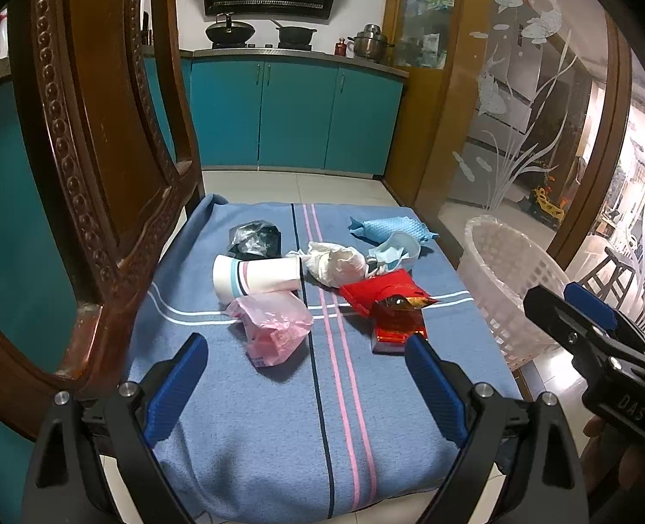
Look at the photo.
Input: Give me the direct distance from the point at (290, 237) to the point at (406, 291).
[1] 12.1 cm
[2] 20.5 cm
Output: [2]
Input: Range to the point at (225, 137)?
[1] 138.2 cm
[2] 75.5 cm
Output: [1]
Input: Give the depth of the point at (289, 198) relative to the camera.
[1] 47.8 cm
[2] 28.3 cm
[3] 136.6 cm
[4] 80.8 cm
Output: [3]
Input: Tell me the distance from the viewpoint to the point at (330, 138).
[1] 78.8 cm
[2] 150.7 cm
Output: [2]
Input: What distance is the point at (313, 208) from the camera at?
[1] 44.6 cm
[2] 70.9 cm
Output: [1]
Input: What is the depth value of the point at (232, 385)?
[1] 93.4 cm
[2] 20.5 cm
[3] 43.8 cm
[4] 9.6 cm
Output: [2]
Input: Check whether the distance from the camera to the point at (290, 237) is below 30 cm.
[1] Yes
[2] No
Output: [2]
